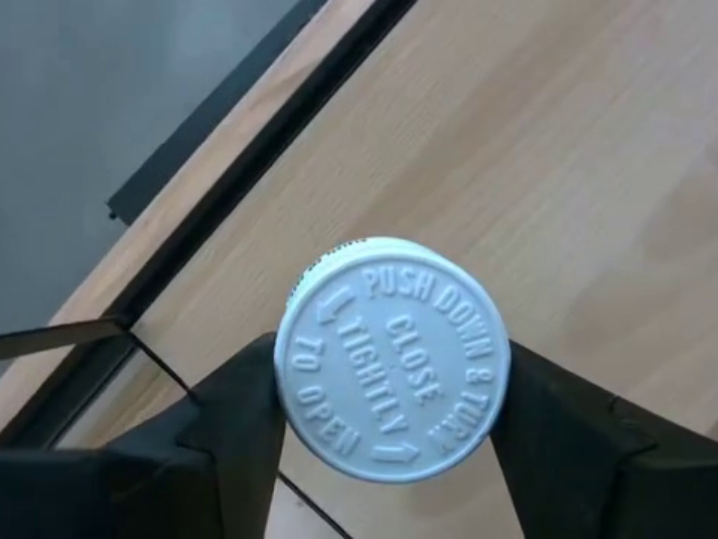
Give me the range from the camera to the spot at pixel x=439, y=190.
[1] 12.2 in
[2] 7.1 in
[2]
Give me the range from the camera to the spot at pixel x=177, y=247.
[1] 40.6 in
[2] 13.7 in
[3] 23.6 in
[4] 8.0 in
[4]
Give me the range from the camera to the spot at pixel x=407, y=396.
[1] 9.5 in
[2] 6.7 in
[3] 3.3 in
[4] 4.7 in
[3]
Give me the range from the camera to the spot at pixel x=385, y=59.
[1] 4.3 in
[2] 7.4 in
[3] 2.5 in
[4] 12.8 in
[2]
